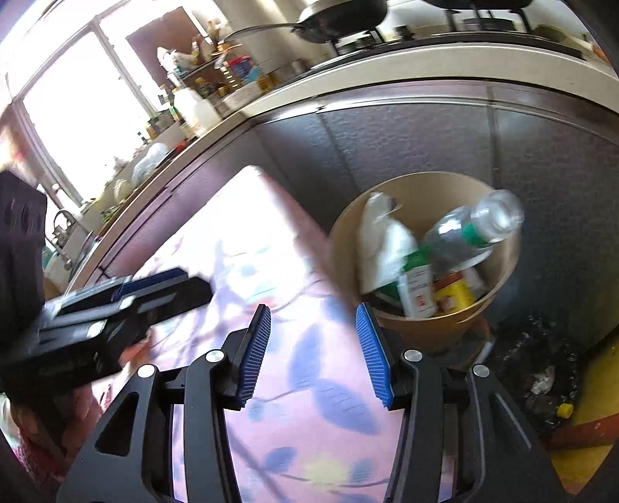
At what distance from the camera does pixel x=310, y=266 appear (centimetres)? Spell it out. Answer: twenty-one centimetres
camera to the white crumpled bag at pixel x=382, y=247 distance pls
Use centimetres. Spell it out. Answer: twenty-nine centimetres
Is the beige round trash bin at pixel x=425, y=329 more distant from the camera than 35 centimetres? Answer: no
